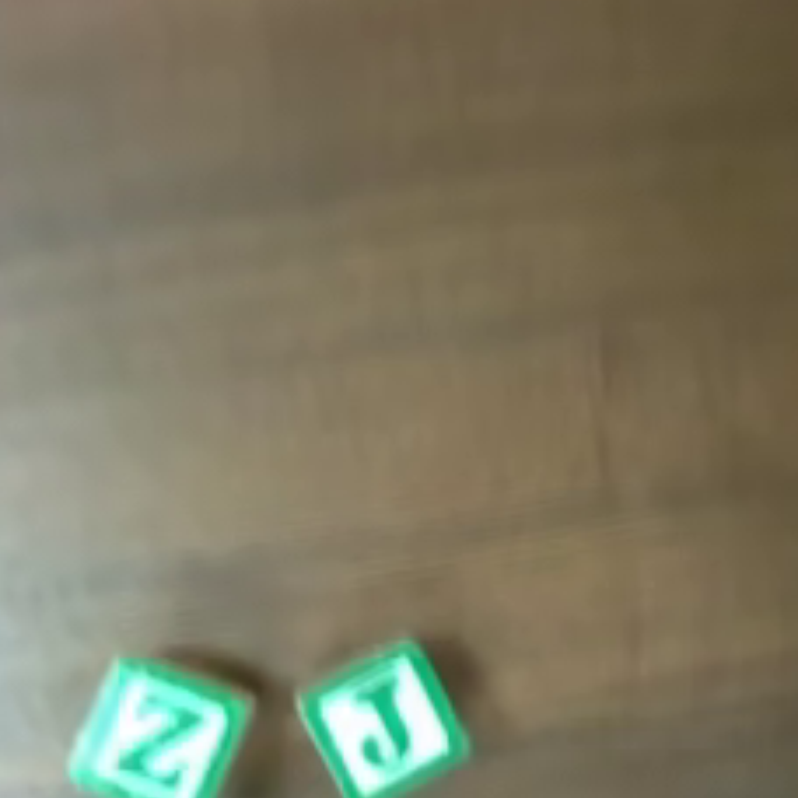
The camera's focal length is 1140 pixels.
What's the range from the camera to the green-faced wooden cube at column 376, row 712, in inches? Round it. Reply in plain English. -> In this image, the depth of the green-faced wooden cube at column 376, row 712 is roughly 10 inches.
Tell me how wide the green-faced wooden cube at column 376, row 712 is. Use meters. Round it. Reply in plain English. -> The real width of the green-faced wooden cube at column 376, row 712 is roughly 0.03 meters.
